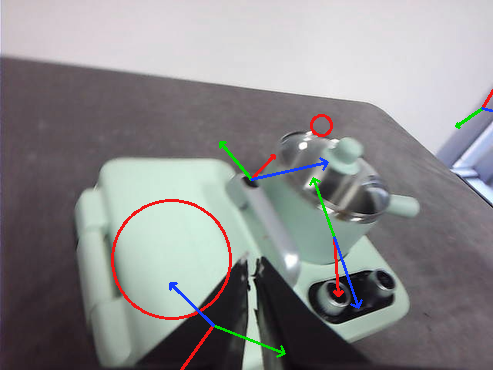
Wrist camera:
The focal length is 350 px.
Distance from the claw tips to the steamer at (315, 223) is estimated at 274 millimetres.
